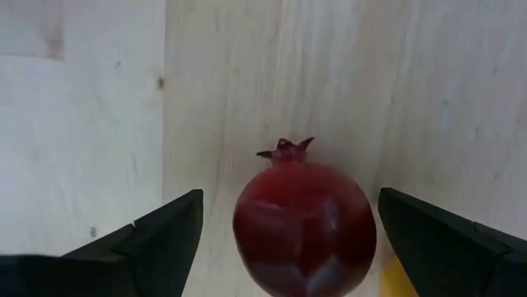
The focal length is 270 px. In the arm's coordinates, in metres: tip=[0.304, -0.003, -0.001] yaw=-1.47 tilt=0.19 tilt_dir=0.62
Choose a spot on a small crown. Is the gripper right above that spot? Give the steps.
Small crown: at (286, 153)
Where the gripper would land: (290, 197)
Error right in the image ≈ -0.001 m
Error up in the image ≈ 0.019 m
Image right, in the arm's axes = (cos(yaw), sin(yaw)) = (cos(-1.47), sin(-1.47)) = (0.101, -0.995)
Image up, in the arm's axes = (-sin(yaw), cos(yaw)) = (0.995, 0.101)
Move = error right × image right + error up × image up = -0.001 × (0.101, -0.995) + 0.019 × (0.995, 0.101) = (0.019, 0.003) m
Target = tip + move = (0.304, -0.003) + (0.019, 0.003) = (0.323, 0.000) m
Distance to move = √(0.019² + 0.003²) = 0.019 m
Lined up (within 0.02 m)? 0.019 < 0.02, so yes
